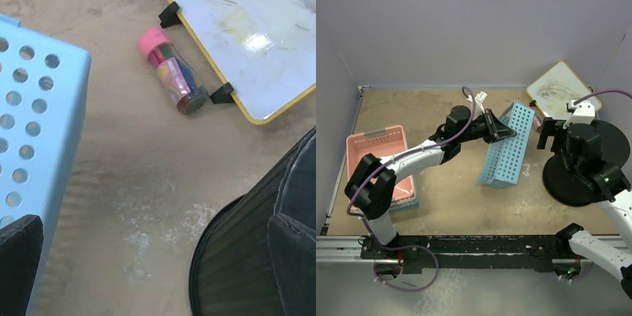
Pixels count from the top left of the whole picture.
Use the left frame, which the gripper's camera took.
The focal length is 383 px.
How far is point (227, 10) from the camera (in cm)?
49.2
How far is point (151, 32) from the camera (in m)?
0.505
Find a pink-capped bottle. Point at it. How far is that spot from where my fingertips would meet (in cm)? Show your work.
Where the fingertips would meet: at (154, 222), depth ≈ 15.0 cm
Pink-capped bottle: at (175, 70), depth ≈ 48.1 cm
Ahead = object depth - fingertip depth = 48.1 - 15.0 = 33.1 cm
Right of the fingertips ≈ 2.4 cm
Down from the fingertips ≈ -15.6 cm
Distance = √(ahead² + right² + down²) = √(33.1² + 2.4² + (-15.6)²) = 36.7 cm
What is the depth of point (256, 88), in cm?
47.0
